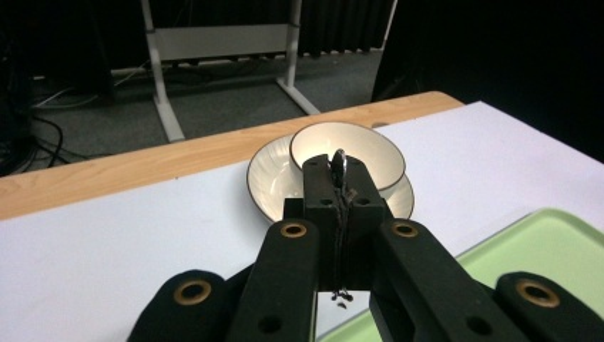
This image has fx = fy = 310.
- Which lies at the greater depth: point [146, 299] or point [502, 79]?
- Point [502, 79].
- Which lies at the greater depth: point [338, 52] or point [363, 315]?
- Point [338, 52].
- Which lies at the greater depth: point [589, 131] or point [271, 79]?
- Point [271, 79].
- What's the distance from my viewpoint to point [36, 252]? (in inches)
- Approx. 10.4 inches.
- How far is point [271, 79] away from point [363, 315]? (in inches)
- Approx. 77.0 inches.
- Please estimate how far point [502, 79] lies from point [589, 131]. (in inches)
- Approx. 11.7 inches.
